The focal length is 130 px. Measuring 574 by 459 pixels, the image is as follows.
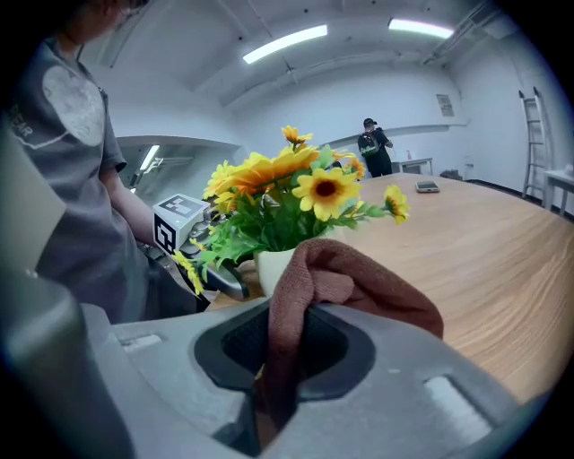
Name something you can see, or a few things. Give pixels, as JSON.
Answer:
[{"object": "pot", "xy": [273, 264]}, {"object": "brown cloth", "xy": [350, 282]}]

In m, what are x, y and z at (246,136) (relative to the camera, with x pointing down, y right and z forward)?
(-2.325, -1.077, 2.912)

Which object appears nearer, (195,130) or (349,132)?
(195,130)

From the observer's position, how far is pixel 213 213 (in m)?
0.213

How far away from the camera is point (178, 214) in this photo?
0.164 meters

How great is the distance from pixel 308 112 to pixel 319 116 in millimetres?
268

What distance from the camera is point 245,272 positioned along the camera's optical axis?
293 millimetres

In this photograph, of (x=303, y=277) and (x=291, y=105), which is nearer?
(x=303, y=277)

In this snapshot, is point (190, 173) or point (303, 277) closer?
point (303, 277)

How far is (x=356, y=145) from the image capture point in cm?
245.2

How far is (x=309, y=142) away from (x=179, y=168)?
413.9 cm

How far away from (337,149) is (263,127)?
1802mm

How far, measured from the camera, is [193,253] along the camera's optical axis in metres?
0.157

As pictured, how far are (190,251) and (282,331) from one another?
158 mm

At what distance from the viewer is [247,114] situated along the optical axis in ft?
8.673

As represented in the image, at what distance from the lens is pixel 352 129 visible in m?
2.301

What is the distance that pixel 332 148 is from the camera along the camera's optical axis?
103.17 inches

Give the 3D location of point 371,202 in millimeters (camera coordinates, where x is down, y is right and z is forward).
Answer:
(-105, 317, 468)
